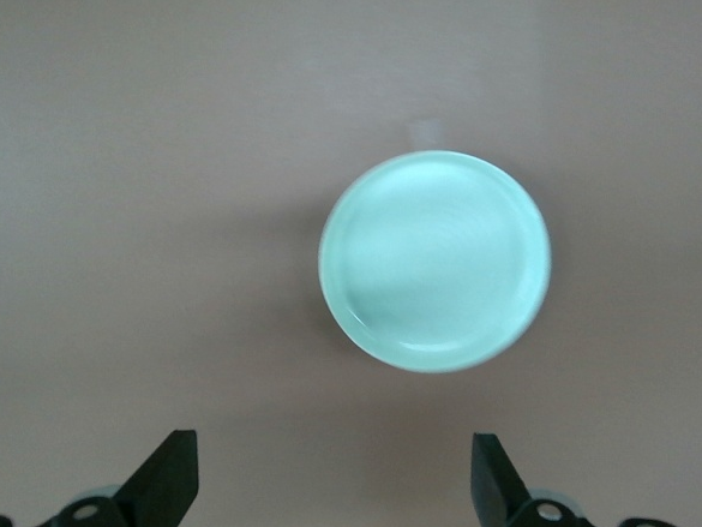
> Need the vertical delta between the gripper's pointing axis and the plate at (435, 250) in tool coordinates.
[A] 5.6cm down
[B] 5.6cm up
B
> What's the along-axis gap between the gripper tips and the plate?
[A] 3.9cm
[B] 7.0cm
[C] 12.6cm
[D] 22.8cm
D
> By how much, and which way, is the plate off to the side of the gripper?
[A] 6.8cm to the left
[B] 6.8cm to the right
B
